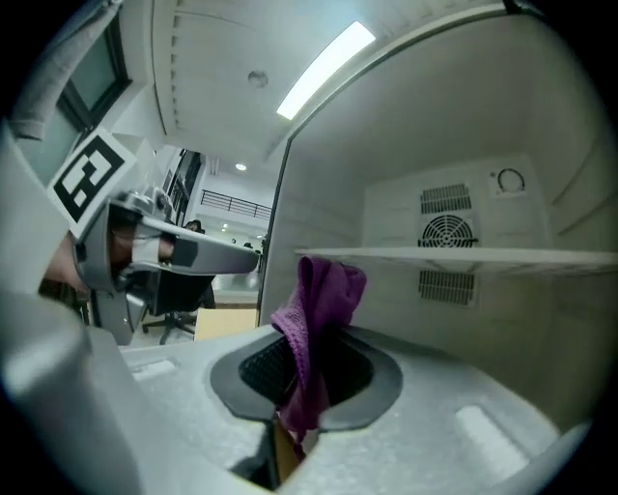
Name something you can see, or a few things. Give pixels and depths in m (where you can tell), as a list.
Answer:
- shelf [463,254]
- cloth [313,338]: 0.087 m

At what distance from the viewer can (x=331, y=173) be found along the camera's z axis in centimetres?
26.6

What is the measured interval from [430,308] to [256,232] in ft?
17.863

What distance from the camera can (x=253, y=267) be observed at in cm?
14.2

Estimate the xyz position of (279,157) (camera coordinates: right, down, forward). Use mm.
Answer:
(-529, -1550, 2233)

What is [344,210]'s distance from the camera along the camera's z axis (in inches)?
11.32

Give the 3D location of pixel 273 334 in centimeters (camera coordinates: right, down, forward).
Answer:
(-2.1, 4.9, 7.3)

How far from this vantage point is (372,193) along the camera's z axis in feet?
1.017

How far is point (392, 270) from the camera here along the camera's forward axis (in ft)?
0.822

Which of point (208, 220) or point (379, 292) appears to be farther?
point (208, 220)

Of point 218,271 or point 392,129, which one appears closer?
point 218,271

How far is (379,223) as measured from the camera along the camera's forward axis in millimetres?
289

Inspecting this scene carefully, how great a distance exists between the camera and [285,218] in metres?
0.217

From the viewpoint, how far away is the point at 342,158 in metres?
0.242

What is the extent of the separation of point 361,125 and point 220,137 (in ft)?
9.489

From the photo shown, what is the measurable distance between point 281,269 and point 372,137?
0.817 ft

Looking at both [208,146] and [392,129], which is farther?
[208,146]

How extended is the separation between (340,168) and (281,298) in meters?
0.263
